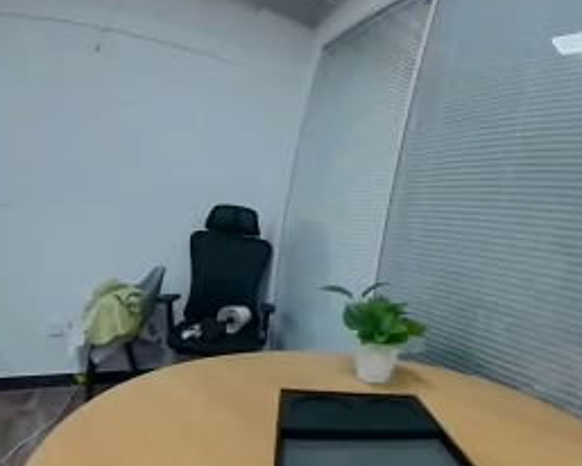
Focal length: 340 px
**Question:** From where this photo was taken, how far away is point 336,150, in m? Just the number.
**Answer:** 1.933

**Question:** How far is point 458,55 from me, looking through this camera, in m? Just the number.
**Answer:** 1.236

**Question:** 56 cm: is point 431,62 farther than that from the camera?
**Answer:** yes

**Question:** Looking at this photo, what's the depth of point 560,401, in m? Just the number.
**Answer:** 0.594

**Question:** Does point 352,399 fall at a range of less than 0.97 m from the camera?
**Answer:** yes

